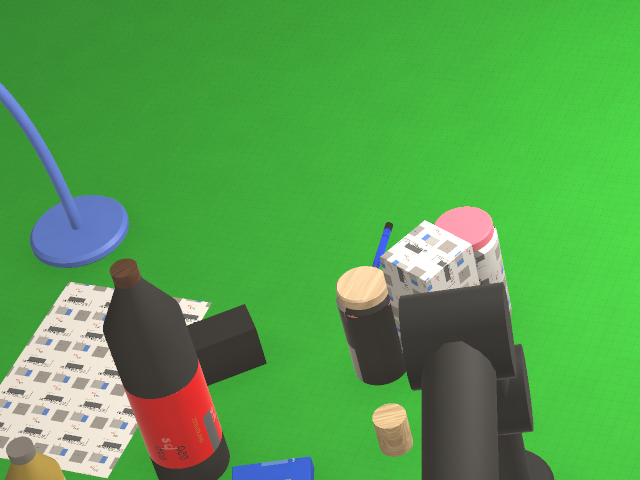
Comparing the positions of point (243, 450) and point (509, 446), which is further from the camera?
point (243, 450)

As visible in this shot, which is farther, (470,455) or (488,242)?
(488,242)

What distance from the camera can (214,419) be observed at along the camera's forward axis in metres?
2.278

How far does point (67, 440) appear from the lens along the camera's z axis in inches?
94.68

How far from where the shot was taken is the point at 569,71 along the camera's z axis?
2743mm

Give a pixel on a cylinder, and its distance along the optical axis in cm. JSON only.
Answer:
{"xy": [392, 430], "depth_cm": 225.3}

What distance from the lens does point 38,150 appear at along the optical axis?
8.470 ft

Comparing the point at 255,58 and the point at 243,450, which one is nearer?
the point at 243,450

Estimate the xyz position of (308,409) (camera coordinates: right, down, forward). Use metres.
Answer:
(-0.013, 0.199, 2.364)

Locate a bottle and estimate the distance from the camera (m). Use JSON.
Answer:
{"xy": [163, 379], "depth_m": 2.187}

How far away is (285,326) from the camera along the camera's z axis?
2.478 meters

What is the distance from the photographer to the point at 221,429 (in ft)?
7.577

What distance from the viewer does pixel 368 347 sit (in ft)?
7.616

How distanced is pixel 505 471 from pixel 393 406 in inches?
8.11

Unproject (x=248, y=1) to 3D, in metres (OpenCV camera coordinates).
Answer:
(-0.107, -0.358, 3.023)

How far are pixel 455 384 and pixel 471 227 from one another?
0.509 m

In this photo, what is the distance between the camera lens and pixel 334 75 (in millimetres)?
2842

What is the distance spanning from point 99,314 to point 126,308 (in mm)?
425

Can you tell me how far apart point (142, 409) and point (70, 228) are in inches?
20.18
